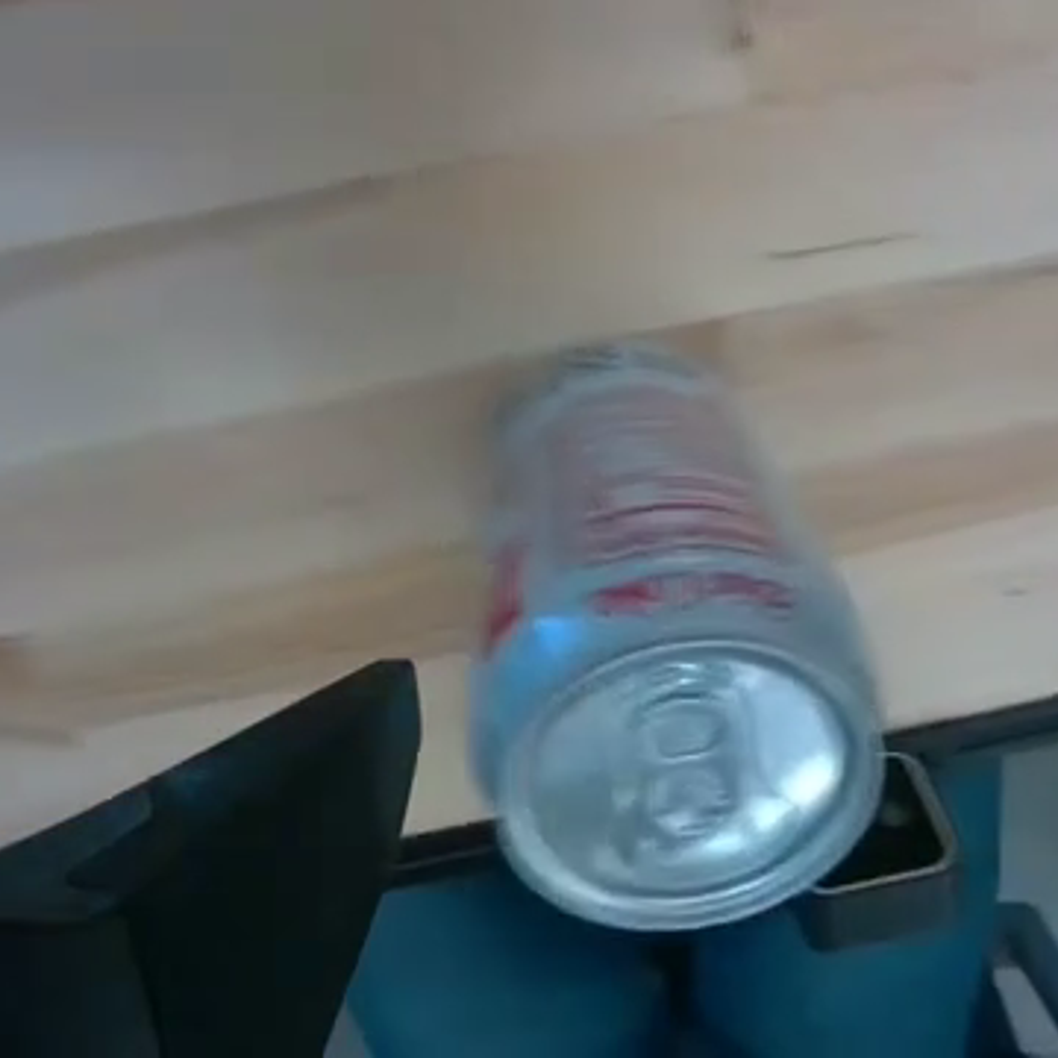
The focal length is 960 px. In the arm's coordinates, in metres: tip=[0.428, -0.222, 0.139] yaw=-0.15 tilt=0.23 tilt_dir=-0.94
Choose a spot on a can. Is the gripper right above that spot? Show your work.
Can: at (674, 721)
Going straight down, the gripper lands at: (676, 514)
Gap right in the image ≈ -0.005 m
Gap up in the image ≈ -0.022 m
Image right, in the arm's axes = (cos(yaw), sin(yaw)) = (cos(-0.15), sin(-0.15)) = (0.989, -0.149)
Image up, in the arm's axes = (-sin(yaw), cos(yaw)) = (0.149, 0.989)
Move = gap right × image right + gap up × image up = -0.005 × (0.989, -0.149) + (-0.022) × (0.149, 0.989) = (-0.008, -0.021) m
Goal = tip + move = (0.428, -0.222) + (-0.008, -0.021) = (0.420, -0.243) m
Length of the move = √((-0.008)² + (-0.021)²) = 0.022 m
Lined up (within 0.02 m)? 0.022 ≥ 0.02, so no
